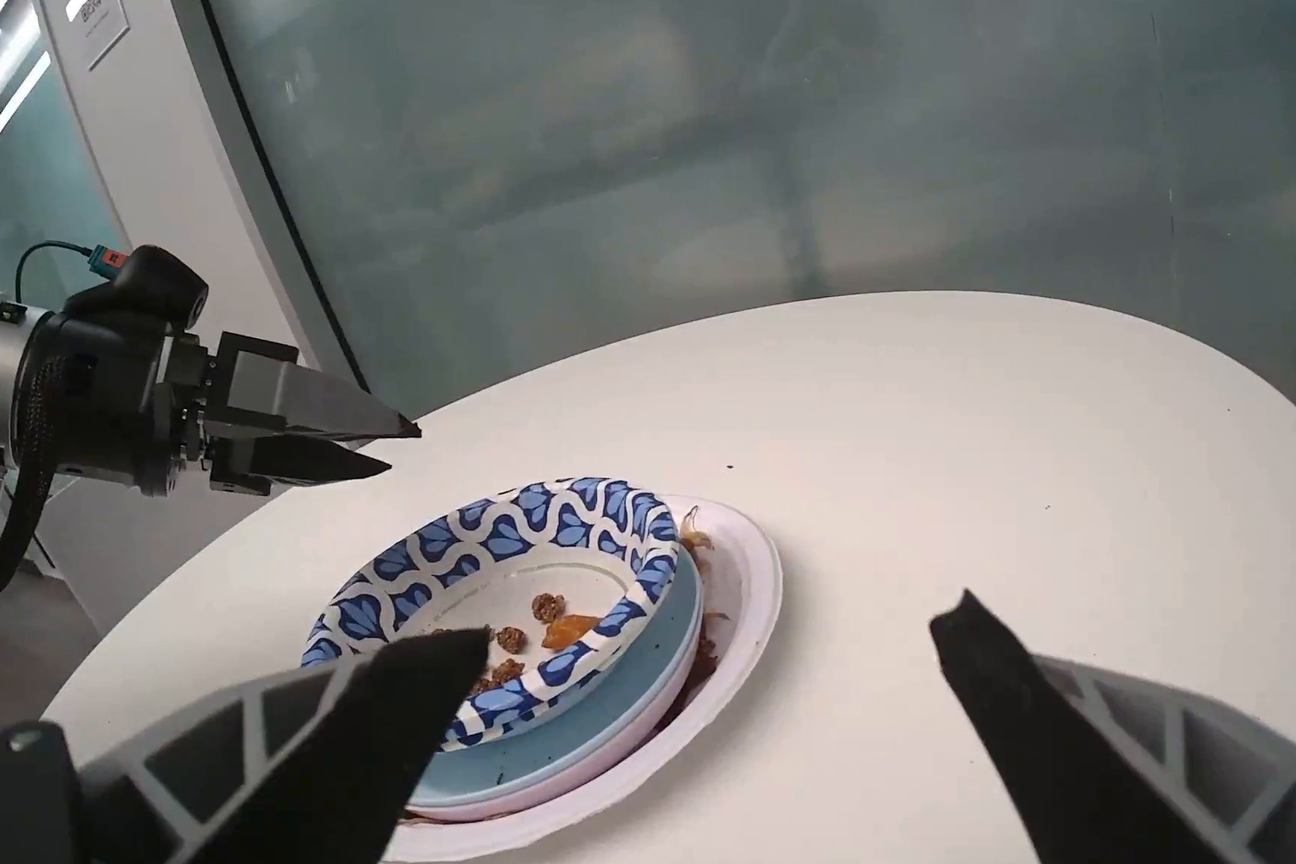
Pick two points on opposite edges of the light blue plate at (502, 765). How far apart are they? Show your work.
True size ≈ 12.9 cm
Edges: (446, 807), (701, 606)
Size in pixels = √((701 - 446)² + (807 - 606)²) = 325 px
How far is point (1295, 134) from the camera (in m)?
0.64
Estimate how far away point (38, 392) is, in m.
0.26
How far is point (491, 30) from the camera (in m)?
0.95
